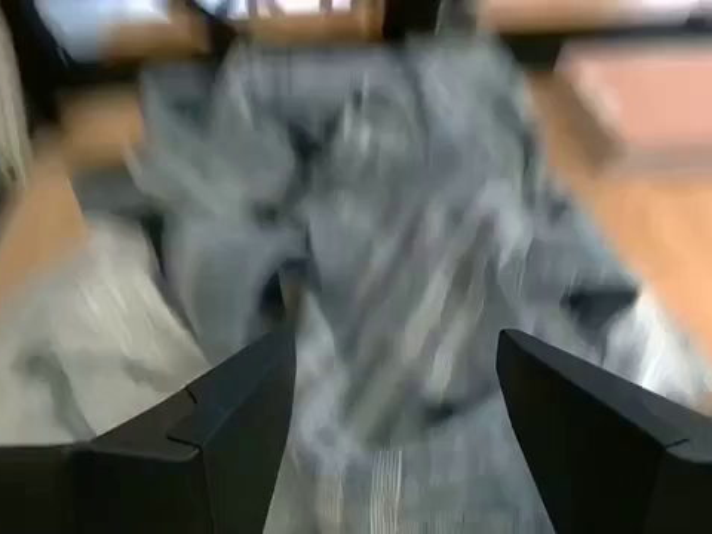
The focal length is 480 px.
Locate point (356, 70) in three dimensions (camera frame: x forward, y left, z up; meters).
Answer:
(0.317, 0.000, 0.130)

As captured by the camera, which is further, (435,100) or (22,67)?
(22,67)

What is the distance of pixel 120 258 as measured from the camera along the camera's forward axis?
0.20m

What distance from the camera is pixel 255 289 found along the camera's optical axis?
0.18 m

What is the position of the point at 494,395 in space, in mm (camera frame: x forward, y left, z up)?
(160, -46, -43)

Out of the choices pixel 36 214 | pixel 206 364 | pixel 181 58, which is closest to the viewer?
pixel 206 364

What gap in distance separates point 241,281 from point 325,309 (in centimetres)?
3.6

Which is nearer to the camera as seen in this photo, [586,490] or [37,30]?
[586,490]

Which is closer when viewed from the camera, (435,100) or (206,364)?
(206,364)

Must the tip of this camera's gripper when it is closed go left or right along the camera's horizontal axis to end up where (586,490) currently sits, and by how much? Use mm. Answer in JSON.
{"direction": "right", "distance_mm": 24}

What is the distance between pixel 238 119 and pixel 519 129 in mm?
188

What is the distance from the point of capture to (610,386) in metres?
0.08

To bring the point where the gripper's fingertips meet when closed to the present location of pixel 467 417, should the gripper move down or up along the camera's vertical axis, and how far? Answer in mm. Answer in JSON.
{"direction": "down", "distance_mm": 29}

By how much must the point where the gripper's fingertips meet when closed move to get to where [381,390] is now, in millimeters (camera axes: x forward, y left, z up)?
(57, 2, -24)

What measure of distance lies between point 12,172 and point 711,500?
20.68 inches

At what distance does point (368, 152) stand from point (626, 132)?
0.26m

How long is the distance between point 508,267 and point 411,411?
6.8 centimetres

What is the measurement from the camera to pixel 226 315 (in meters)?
0.18

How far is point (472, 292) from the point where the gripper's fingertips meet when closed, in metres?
0.09

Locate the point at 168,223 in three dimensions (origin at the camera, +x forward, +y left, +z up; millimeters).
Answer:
(223, 87, 20)

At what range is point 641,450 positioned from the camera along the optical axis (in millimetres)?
61

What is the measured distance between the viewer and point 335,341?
18.1 centimetres

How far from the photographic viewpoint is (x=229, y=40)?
49.5 cm

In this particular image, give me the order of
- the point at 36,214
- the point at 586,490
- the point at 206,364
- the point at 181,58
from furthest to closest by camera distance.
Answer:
the point at 181,58, the point at 36,214, the point at 206,364, the point at 586,490

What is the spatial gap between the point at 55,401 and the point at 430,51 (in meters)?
0.31

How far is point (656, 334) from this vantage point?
27.6cm

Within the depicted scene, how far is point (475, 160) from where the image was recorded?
23.2 centimetres
